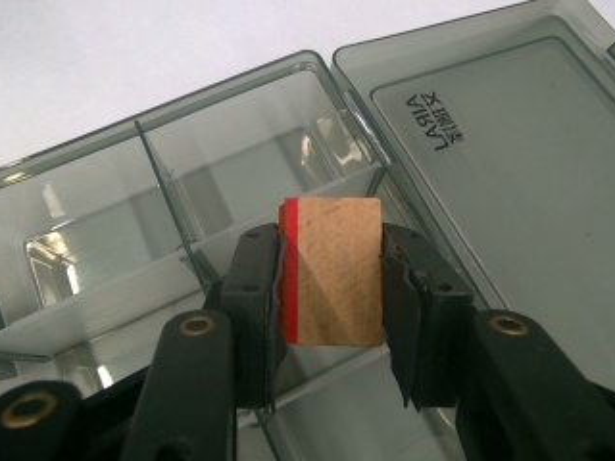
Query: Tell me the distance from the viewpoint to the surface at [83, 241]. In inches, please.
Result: Around 6.2 in.
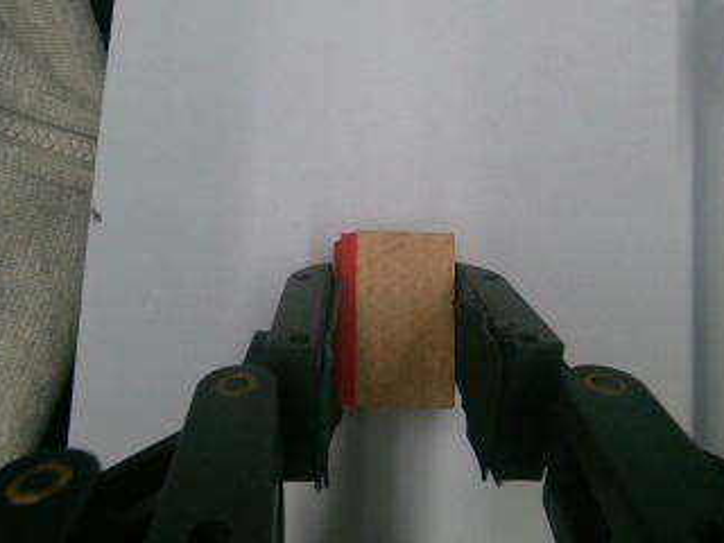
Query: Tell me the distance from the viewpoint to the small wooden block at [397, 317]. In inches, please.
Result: Around 3.4 in.
